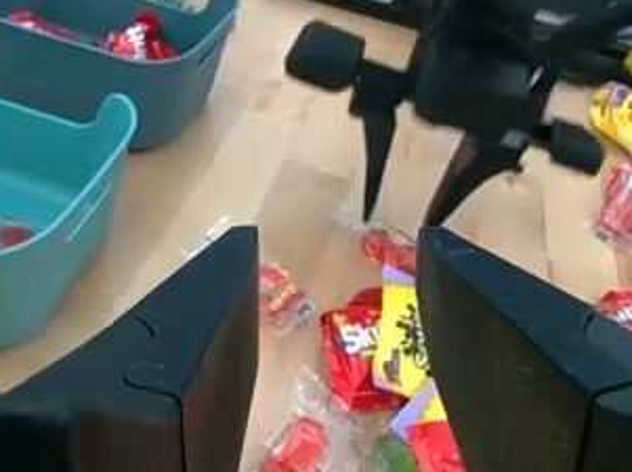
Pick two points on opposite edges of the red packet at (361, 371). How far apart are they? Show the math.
Real size ≈ 5.5 cm
Edge pixels: (348, 304), (370, 411)
Size in the image = sqrt((370 - 348)^2 + (411 - 304)^2) = 109 px
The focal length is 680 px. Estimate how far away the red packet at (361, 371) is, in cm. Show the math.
Depth = focal length * real size / size in the image = 680 * 5.5 / 109 = 34.3 cm
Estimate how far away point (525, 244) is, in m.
0.456
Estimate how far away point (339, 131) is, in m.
0.531
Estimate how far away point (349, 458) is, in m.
0.303
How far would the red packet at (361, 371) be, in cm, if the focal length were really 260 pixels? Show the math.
Depth = focal length * real size / size in the image = 260 * 5.5 / 109 = 13.1 cm
